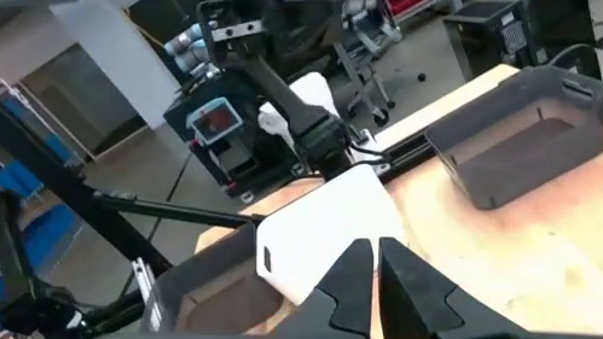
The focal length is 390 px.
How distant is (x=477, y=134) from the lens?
0.57 metres

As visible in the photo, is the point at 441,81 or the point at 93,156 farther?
the point at 93,156

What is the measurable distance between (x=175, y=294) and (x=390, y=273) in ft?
2.10

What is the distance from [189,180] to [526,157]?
3.94 meters

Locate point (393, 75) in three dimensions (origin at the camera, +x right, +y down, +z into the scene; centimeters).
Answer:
(83.4, -84.7, 351.1)

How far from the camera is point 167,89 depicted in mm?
4953

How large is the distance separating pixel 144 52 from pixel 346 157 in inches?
185.52

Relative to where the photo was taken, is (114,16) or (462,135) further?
(114,16)

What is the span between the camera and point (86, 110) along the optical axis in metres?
5.07

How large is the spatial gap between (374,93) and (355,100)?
0.537 ft

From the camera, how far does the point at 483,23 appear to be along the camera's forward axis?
6.833 feet

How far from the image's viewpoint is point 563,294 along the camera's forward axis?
0.34 m

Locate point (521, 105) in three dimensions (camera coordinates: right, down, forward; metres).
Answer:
(0.327, -0.095, 0.558)

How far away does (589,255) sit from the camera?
35.7 cm

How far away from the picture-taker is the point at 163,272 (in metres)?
0.70

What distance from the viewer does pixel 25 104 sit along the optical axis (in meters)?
4.76

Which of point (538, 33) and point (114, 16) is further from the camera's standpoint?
point (114, 16)

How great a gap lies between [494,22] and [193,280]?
2108mm

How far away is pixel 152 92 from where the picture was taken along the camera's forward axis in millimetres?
4948

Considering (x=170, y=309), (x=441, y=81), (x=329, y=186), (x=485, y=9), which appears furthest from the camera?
(x=441, y=81)

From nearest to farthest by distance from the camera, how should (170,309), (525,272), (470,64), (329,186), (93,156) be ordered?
(525,272)
(329,186)
(170,309)
(470,64)
(93,156)

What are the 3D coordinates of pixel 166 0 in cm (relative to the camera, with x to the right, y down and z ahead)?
(-134.0, -168.7, 410.3)

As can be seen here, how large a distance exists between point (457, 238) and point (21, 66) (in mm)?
5567
